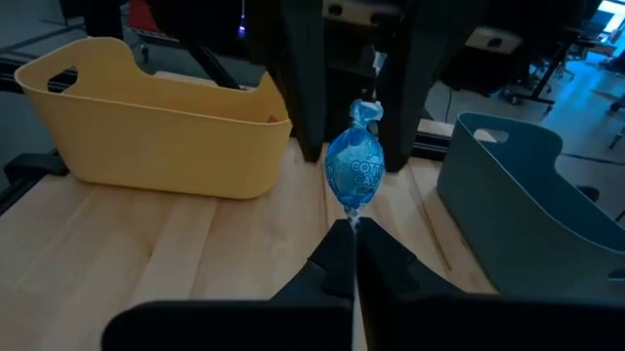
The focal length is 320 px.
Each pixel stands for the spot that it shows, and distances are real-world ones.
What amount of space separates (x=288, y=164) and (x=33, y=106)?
29.6cm

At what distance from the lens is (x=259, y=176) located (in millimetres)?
371

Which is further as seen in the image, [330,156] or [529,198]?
[529,198]

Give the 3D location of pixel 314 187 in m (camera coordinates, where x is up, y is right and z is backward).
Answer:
(-0.015, -0.001, -0.449)

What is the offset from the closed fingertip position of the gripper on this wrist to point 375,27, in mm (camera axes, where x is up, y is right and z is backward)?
(90, 18, -43)

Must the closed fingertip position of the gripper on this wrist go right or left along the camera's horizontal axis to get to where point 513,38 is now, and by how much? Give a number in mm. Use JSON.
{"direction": "right", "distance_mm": 86}

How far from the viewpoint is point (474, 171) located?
405mm

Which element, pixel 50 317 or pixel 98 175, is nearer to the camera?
pixel 50 317

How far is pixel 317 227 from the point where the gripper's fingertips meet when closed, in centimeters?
28.2

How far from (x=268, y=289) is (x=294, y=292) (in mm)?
263

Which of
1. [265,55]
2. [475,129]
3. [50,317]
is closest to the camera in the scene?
[265,55]

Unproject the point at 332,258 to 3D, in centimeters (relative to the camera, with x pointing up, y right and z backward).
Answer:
(-1.9, 0.4, -7.5)

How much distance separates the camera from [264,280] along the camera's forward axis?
0.313 meters

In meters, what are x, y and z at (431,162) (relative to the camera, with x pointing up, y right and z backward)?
(0.027, 0.211, -0.580)

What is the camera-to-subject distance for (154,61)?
263.3cm

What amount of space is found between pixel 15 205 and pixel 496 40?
0.439 meters

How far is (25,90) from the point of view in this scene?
11.29 inches

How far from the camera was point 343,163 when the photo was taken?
4.03 inches

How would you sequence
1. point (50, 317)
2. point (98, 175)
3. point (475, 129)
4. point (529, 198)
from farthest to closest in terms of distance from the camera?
point (475, 129), point (98, 175), point (529, 198), point (50, 317)

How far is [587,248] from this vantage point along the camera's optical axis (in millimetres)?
277

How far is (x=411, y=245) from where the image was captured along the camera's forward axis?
39.6 cm

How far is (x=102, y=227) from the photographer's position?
321 millimetres

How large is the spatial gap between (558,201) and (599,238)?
7.4cm

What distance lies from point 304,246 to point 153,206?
17.6cm

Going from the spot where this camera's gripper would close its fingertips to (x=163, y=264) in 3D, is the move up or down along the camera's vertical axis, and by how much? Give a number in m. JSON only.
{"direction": "down", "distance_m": 0.066}

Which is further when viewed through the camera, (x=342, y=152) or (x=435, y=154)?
(x=435, y=154)

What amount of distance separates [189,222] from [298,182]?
0.515 feet
